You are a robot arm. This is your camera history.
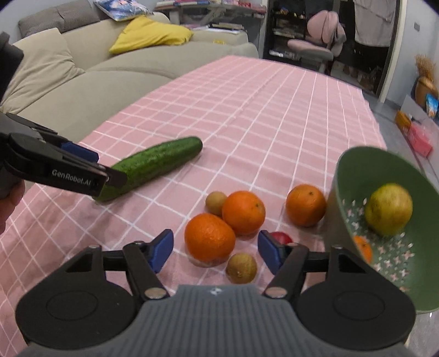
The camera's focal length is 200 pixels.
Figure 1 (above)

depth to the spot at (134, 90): 50.5 centimeters
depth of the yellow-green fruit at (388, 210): 17.0 centimeters
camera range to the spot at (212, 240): 16.4 centimeters
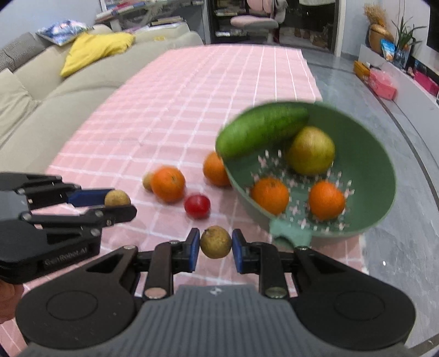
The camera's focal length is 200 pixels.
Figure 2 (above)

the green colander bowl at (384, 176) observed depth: 17.2 centimeters
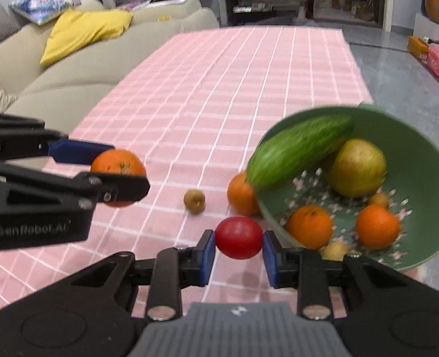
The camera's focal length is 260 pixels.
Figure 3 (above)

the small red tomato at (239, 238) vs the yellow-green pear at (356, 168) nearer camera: the small red tomato
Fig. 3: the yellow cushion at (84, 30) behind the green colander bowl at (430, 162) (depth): 79.7 centimeters
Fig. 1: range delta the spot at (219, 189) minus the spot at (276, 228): 3.6 centimeters
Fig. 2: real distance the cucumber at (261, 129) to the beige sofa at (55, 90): 113.3 centimeters
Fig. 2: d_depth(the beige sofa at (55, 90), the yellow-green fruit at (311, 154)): 50.7 centimeters
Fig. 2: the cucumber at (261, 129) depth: 17.7 centimeters
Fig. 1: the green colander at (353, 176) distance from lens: 20.7 centimeters
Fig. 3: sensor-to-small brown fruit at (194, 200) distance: 28.7 centimeters
